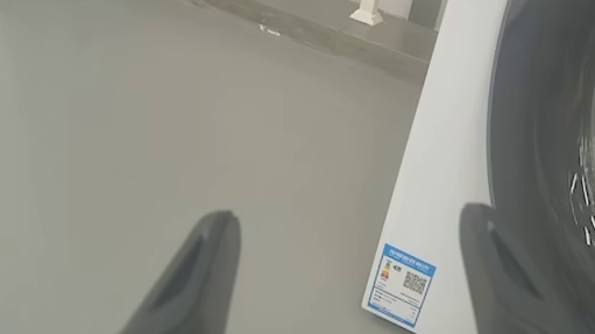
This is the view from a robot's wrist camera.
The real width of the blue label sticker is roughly 67 mm.
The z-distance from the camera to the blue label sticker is 684 mm.
